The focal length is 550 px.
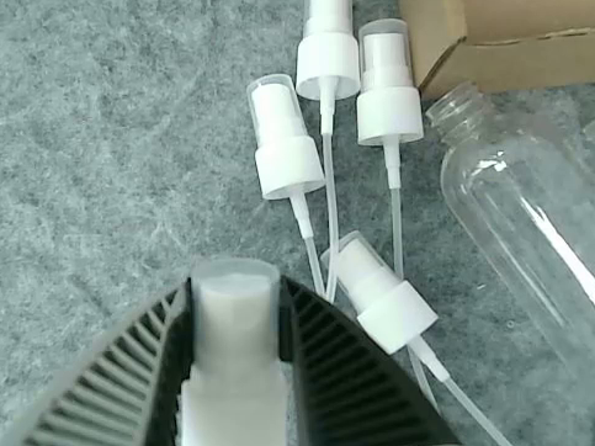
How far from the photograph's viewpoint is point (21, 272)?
0.647 ft

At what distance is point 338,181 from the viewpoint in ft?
0.65

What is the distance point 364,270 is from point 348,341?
0.237 feet

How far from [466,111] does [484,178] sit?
0.95 inches

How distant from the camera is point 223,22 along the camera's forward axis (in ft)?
0.67

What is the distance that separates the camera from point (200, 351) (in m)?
0.12

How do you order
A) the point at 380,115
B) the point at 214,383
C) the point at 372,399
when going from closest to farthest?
the point at 372,399 < the point at 214,383 < the point at 380,115

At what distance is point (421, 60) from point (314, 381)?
0.397ft

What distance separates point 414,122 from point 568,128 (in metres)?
0.06

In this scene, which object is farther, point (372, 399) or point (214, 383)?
point (214, 383)

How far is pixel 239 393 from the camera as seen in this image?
0.13 m

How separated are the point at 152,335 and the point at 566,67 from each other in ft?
0.50

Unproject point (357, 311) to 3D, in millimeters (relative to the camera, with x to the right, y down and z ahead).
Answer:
(20, 29, 183)

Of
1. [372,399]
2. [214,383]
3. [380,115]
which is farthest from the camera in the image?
[380,115]

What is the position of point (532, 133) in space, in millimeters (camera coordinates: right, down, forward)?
(81, -31, 199)

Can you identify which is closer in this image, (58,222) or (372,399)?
(372,399)

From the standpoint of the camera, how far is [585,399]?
19.0cm

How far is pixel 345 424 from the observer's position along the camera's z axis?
0.09 meters

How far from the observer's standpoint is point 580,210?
0.20 metres

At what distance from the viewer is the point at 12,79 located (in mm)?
204

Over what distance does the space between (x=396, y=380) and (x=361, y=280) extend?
8.3 centimetres

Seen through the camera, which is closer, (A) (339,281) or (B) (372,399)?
(B) (372,399)

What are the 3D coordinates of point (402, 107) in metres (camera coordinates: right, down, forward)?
(0.034, -0.037, 0.182)
